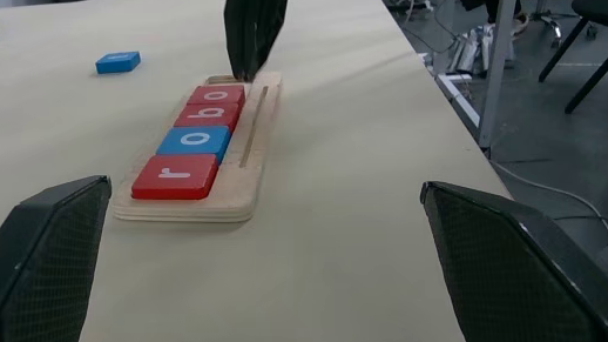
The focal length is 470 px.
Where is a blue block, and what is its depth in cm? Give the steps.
Location: (117, 62)
Edge pixels: (95, 64), (139, 61)
Apparent size = √((139 - 95)² + (64 - 61)²) = 44 px
True size ≈ 3.6 cm
Depth = focal length · true size / apparent size = 470 · 3.6 / 44 = 38.5 cm
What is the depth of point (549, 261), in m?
0.063
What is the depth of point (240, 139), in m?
0.228
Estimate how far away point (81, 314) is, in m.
0.086
